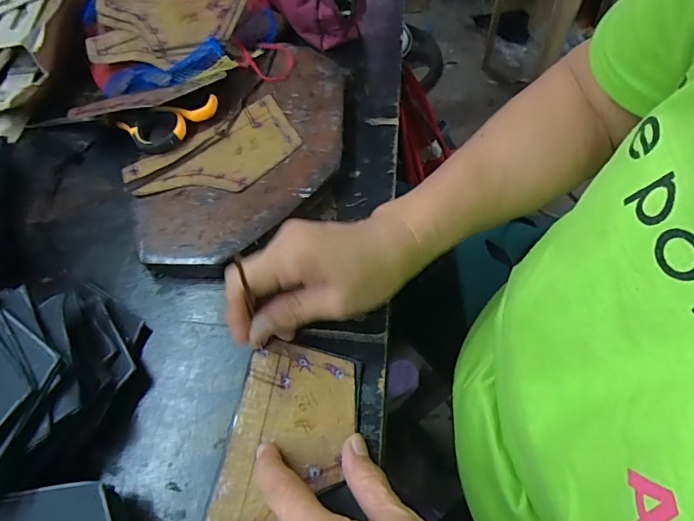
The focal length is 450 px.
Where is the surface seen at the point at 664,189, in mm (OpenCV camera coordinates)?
(130, -29, 186)

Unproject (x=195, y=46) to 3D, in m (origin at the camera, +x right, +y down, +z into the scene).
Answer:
(-0.141, -0.199, 0.424)

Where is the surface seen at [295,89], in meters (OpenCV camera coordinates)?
(-0.049, -0.163, 0.434)

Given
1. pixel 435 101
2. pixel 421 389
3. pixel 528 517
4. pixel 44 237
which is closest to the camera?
pixel 528 517

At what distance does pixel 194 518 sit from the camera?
26.1cm

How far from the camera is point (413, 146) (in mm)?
784

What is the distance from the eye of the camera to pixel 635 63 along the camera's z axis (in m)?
0.259

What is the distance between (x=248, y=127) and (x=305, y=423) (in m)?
0.261

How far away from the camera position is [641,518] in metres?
0.178

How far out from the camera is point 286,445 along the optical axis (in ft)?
0.921

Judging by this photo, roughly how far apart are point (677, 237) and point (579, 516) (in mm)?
139

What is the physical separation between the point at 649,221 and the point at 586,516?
13.8cm

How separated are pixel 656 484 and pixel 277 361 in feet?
0.704

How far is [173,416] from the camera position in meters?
0.296

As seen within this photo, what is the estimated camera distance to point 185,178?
0.382 m

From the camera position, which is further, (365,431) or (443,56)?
(443,56)

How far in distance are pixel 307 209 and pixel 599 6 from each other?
165.1 cm

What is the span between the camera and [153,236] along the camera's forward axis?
35.4 cm

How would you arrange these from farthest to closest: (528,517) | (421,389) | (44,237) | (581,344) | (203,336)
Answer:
(421,389) > (44,237) > (203,336) > (528,517) > (581,344)

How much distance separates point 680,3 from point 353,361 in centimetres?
26.1

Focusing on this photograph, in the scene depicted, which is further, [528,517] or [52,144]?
[52,144]

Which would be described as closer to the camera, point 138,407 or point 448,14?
point 138,407

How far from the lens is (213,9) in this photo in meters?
0.440
